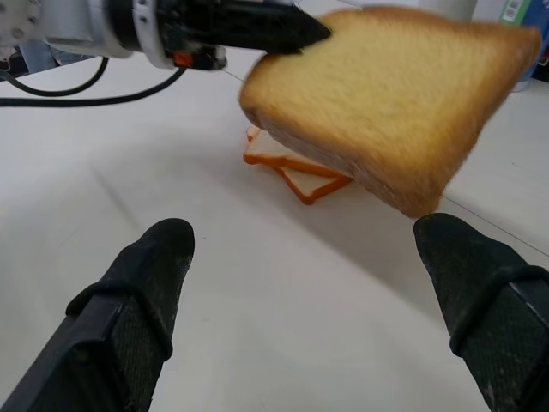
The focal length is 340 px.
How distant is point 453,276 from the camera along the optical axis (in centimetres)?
8.3

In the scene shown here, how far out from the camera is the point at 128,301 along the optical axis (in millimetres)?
64

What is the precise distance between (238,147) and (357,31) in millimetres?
180

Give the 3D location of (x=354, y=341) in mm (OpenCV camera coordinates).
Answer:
(49, 79, 199)

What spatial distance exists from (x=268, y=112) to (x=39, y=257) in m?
0.21

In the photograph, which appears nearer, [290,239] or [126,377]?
[126,377]

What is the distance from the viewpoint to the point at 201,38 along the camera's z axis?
208 mm

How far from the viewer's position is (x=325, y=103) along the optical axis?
18.6cm

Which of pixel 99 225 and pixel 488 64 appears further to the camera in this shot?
pixel 99 225

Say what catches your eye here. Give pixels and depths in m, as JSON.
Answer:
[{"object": "bread slice", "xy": [394, 87], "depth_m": 0.175}]

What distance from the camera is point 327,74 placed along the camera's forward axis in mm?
195

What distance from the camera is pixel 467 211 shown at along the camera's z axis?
27.8 cm

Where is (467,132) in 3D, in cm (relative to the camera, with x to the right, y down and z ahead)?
(9.2, -3.4, 15.7)

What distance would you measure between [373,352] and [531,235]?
16.8 centimetres

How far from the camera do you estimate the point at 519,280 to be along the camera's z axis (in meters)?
0.07

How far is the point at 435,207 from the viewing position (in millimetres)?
167

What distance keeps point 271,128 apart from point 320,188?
0.315 feet
